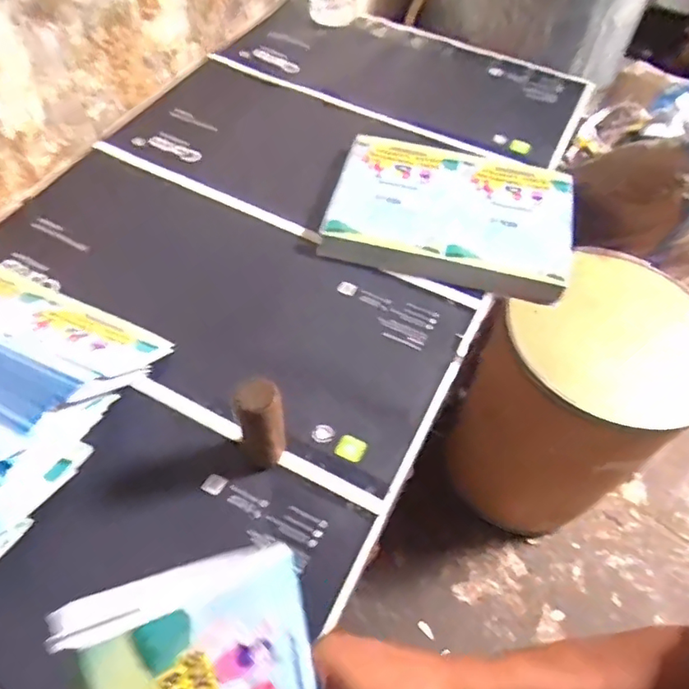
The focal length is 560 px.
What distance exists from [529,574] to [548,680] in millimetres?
994

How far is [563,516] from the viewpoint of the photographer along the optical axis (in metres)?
1.122

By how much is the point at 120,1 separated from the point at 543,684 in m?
0.916

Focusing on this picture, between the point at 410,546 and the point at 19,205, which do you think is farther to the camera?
the point at 410,546

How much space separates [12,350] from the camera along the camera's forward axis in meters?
0.522

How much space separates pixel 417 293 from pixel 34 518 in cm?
47.2

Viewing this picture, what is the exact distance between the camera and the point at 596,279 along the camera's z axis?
3.419 feet

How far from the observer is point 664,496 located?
133.9 centimetres

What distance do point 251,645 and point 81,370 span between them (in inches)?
13.13

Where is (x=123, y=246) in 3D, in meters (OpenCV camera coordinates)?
(-0.328, -0.146, 0.837)

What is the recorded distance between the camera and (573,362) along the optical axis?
45.70 inches

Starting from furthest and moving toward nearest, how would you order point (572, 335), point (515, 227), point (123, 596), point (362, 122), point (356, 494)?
point (572, 335), point (362, 122), point (515, 227), point (356, 494), point (123, 596)

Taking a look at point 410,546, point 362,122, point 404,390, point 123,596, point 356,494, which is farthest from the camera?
point 410,546

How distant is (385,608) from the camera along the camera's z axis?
1191mm

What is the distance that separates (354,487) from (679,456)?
1299 mm

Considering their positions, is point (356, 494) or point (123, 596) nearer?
point (123, 596)

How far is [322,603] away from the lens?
50.0cm

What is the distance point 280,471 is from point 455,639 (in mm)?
855

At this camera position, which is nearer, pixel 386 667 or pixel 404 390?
pixel 386 667

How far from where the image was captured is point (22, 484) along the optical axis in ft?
1.713

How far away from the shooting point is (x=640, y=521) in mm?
1320

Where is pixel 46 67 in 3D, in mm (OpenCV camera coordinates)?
(-386, -358, 729)

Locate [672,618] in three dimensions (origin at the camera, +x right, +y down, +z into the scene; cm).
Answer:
(71.2, 59.6, 122.3)
